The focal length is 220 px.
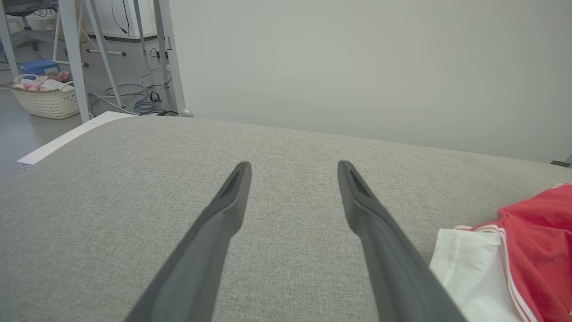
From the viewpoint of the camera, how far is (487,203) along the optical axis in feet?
0.942

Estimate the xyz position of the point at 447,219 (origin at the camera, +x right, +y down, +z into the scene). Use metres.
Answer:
(0.193, 0.079, 0.255)

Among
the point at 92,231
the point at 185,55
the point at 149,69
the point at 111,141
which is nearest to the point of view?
the point at 92,231

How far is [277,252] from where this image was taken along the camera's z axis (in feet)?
0.665

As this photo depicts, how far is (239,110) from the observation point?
66.9 centimetres

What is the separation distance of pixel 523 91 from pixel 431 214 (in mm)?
533

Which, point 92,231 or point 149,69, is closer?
point 92,231

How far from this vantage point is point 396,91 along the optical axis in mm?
559

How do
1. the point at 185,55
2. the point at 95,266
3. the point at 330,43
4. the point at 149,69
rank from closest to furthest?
the point at 95,266, the point at 330,43, the point at 185,55, the point at 149,69

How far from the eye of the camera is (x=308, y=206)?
0.250 meters

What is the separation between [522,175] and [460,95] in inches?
9.83

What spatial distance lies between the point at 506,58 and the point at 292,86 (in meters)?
0.505

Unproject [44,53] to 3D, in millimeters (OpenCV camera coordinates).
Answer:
(-2088, -863, 1760)

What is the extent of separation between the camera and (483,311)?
0.150 metres

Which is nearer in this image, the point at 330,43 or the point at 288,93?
the point at 330,43

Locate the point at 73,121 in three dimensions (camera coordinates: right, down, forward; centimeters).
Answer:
(-103.6, -15.2, 101.9)

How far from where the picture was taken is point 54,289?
0.526 feet

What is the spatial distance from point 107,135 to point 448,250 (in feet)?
1.564

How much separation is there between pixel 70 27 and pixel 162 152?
86.6cm

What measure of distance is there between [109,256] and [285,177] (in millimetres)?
195

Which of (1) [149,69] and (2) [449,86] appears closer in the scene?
(2) [449,86]

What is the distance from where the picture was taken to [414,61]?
515mm

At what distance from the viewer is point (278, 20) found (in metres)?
0.511
